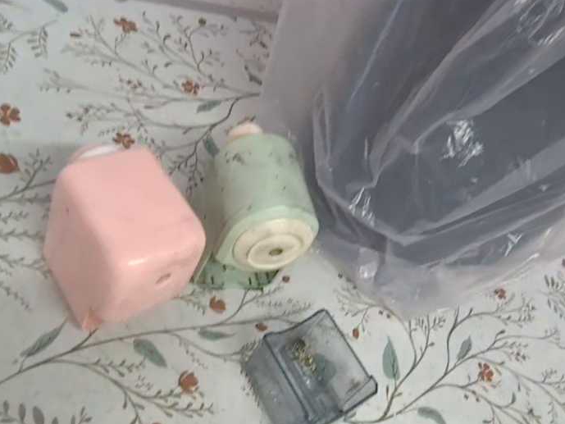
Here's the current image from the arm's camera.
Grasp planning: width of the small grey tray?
About 62 mm.
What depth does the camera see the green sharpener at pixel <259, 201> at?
About 296 mm.
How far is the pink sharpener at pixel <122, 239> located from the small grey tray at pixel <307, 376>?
About 140 mm.
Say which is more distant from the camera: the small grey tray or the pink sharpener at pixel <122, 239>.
The small grey tray.
